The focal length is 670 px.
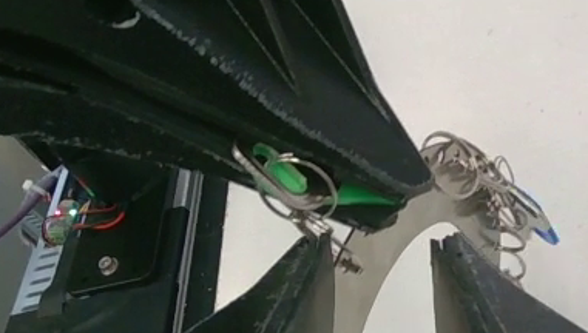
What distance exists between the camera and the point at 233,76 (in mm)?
137

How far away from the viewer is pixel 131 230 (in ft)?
1.681

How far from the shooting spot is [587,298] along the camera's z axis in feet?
1.157

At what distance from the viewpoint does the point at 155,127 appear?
0.146m

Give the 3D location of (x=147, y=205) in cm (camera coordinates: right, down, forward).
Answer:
(-11.1, 2.9, 52.5)

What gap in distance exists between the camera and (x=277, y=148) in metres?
0.147

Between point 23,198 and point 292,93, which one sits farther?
point 23,198

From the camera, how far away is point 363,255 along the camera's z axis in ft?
0.567

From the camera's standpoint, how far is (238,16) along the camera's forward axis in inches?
6.14

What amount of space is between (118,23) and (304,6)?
0.057 meters

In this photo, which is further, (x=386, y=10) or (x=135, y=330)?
(x=386, y=10)

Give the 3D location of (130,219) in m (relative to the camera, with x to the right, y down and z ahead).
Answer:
(-0.123, 0.039, 0.521)

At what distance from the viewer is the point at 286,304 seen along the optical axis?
0.102 m

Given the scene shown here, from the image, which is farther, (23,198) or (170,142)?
(23,198)

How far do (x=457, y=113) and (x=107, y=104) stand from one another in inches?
14.71

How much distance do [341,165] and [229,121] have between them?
2.7 cm

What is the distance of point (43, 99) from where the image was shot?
0.139 m

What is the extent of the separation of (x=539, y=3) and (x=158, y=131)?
1.493 ft

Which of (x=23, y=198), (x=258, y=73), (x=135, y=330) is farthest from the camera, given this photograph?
(x=23, y=198)

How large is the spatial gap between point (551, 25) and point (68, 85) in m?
0.447

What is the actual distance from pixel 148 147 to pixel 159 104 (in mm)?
13

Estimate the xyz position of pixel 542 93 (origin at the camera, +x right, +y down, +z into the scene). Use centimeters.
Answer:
(17.8, -5.4, 46.0)

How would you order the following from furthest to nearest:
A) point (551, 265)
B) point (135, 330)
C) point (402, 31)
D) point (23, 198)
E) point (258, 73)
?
point (23, 198) → point (402, 31) → point (135, 330) → point (551, 265) → point (258, 73)
